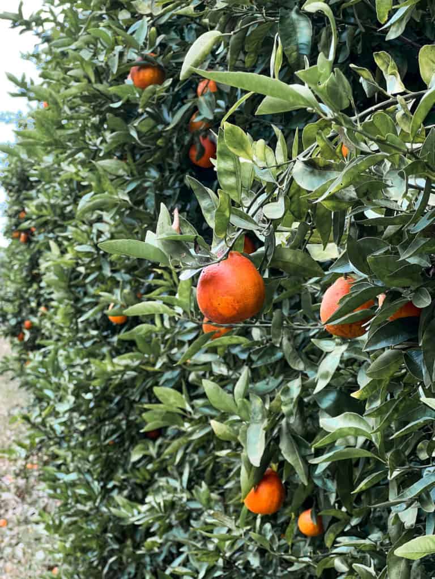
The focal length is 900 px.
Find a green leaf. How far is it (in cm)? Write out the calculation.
Location: (266, 88)
Endpoints: (194, 69), (316, 100)
Size in the image = √((316 - 194)² + (100 - 69)²) = 126 px
True size ≈ 10.3 cm
Depth = focal length · true size / size in the image = 900 · 10.3 / 126 = 73.6 cm
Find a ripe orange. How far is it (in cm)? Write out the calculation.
Location: (231, 290)
Endpoints: (205, 316), (254, 265)
Size in the image = √((254 - 205)² + (316 - 265)²) = 71 px
True size ≈ 7.7 cm
Depth = focal length · true size / size in the image = 900 · 7.7 / 71 = 97.6 cm
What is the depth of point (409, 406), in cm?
98.8
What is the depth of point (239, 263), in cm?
97.9
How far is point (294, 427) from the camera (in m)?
1.27
